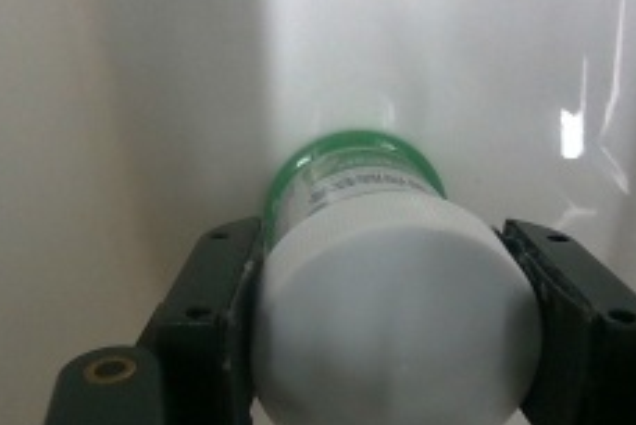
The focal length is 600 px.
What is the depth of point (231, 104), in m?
0.126
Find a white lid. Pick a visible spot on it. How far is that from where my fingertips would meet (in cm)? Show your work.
Where the fingertips would meet: at (368, 287), depth: about 11.2 cm
White lid: at (398, 340), depth: about 8.1 cm
Forward = object depth - fingertip depth = 8.1 - 11.2 = -3.1 cm
Right of the fingertips: about 0.2 cm
Down from the fingertips: about 0.5 cm
Straight-line distance = sqrt(forward^2 + right^2 + down^2) = sqrt((-3.1)^2 + 0.2^2 + 0.5^2) = 3.1 cm
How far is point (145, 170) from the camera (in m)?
0.133
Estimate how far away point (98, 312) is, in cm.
15.0
